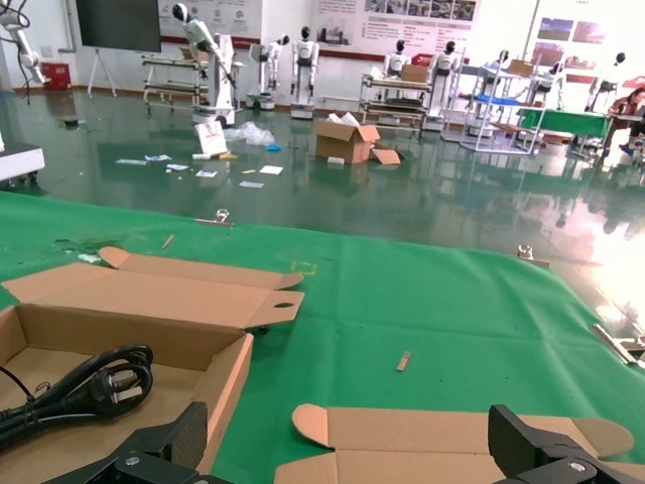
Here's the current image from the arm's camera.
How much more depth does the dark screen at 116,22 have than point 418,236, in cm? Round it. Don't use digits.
two hundred sixty-two centimetres
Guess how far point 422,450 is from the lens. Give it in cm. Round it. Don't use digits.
thirty-four centimetres
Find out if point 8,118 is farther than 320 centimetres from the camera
yes
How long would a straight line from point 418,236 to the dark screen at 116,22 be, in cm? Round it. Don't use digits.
five hundred thirty-five centimetres
